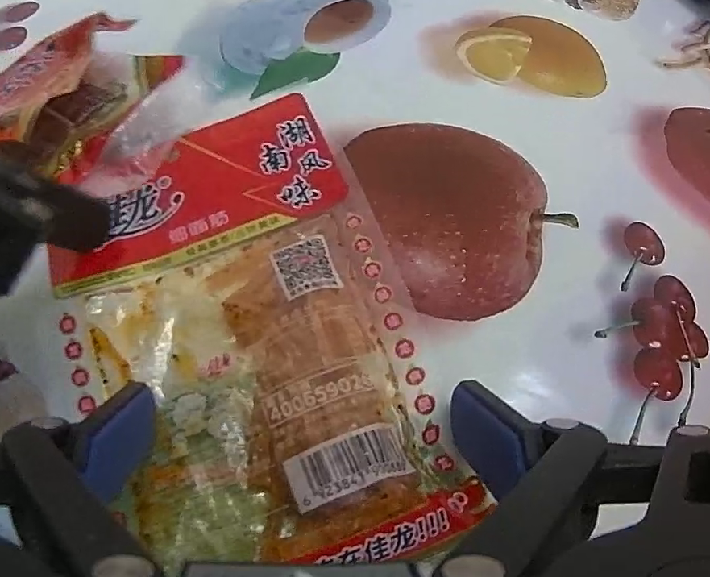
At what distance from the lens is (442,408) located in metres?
0.160

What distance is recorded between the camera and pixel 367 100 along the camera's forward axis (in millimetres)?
236

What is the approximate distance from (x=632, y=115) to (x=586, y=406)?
0.151m

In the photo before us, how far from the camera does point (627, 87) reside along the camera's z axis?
0.851 ft

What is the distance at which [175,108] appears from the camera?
0.728 feet

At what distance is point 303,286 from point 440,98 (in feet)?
0.375

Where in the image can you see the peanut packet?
(32,80)

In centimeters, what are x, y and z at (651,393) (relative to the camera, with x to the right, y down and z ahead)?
(9.5, 3.4, 17.2)

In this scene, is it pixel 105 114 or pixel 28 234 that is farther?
pixel 105 114

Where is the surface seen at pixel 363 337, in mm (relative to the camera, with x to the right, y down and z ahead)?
(3, 14, 167)

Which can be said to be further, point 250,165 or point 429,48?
point 429,48

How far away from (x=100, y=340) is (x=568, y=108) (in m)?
0.211

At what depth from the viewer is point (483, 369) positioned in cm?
17.2

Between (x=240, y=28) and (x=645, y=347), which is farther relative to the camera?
(x=240, y=28)

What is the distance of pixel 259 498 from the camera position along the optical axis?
0.463ft

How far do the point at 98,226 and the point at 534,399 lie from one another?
141 mm

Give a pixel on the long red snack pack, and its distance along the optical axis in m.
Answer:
(292, 339), 0.165 m

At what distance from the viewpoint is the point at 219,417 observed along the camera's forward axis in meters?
0.152

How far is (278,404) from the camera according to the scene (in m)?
0.154
